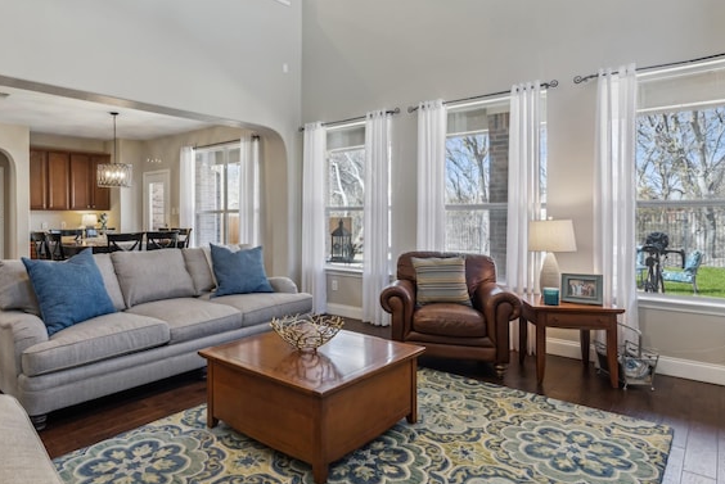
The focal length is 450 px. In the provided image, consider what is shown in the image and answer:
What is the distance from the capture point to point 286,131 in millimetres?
5648

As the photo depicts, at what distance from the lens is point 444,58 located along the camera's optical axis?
459 cm

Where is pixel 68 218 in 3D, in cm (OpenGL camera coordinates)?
(-568, 45, -879)

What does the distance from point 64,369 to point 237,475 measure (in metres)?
1.33

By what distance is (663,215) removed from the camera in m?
3.61

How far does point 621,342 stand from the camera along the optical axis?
3637 mm

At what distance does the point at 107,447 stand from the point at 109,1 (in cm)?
358

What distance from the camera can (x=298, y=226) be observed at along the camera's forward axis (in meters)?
5.89

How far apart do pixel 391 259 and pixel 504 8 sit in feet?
8.97

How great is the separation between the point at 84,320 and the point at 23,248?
5.60 m

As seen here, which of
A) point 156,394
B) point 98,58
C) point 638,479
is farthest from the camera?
point 98,58

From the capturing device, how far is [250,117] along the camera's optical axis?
17.0 ft

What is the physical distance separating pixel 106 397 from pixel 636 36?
479 cm

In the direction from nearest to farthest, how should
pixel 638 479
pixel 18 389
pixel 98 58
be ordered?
pixel 638 479 < pixel 18 389 < pixel 98 58

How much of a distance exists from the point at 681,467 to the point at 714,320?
162 cm

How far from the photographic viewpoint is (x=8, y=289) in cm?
304

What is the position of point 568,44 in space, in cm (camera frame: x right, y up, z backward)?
(179, 171, -388)

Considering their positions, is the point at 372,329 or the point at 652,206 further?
the point at 372,329

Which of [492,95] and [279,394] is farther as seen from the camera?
[492,95]

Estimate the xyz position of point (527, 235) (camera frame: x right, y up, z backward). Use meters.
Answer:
(1.48, 0.06, -4.06)

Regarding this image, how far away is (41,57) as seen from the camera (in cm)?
351

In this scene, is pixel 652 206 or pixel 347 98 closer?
pixel 652 206

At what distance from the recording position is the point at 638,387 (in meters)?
3.30
